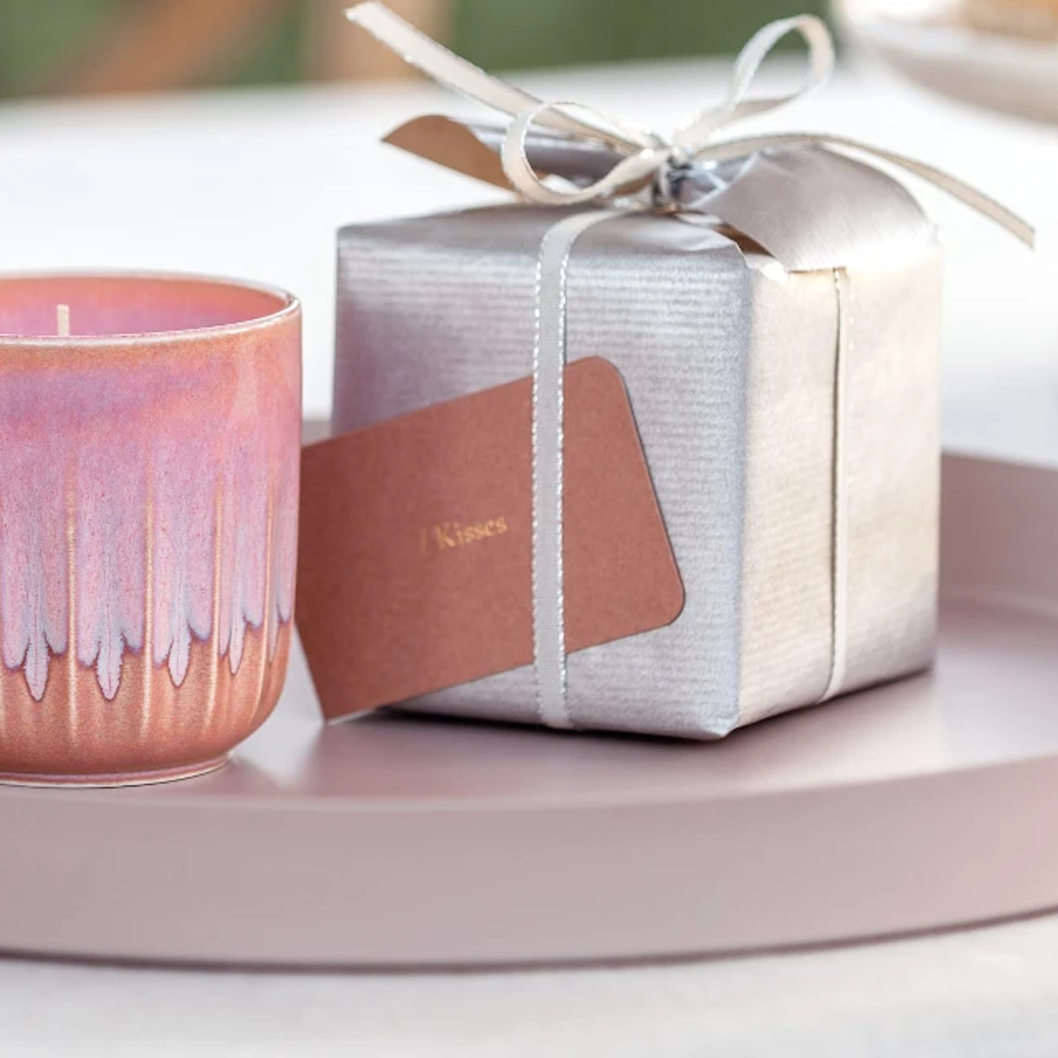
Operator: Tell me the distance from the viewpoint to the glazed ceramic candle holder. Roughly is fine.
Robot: 0.75 meters
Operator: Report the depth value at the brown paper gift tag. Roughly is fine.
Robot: 0.82 meters
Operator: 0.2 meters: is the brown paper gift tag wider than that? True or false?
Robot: False
